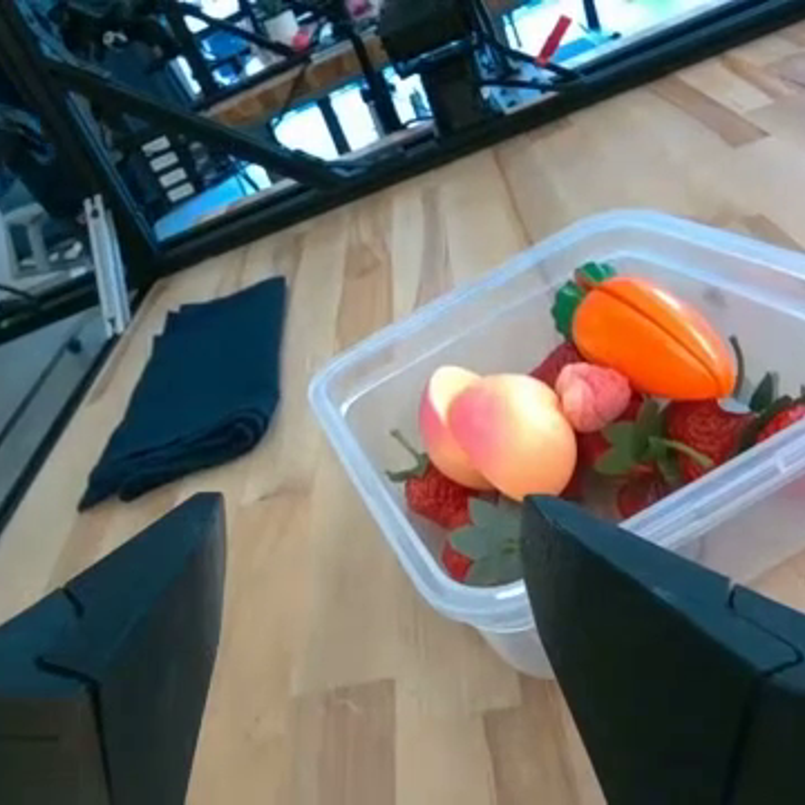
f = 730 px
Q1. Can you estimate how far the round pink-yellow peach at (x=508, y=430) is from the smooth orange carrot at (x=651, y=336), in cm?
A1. Close to 5.6 cm.

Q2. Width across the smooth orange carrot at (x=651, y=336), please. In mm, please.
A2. 30 mm or so.

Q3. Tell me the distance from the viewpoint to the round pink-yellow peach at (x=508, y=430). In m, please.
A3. 0.242 m or so.

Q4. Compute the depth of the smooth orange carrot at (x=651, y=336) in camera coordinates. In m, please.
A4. Roughly 0.238 m.

